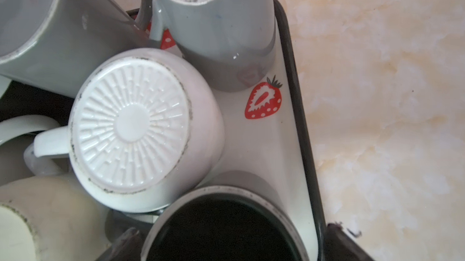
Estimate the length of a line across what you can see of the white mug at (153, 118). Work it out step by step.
Actual size ≈ 8.7 cm
Edge pixels: (88, 192), (196, 70)
Size in pixels = √((196 - 88)² + (192 - 70)²) = 163 px
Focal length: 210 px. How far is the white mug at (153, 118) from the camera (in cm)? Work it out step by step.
Distance = focal length · actual size / size in pixels = 210 · 8.7 / 163 = 11.2 cm
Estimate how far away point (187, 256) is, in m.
0.096
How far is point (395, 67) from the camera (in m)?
0.194
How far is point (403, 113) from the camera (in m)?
0.187
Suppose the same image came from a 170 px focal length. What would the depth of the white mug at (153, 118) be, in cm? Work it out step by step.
Distance = focal length · actual size / size in pixels = 170 · 8.7 / 163 = 9.1 cm
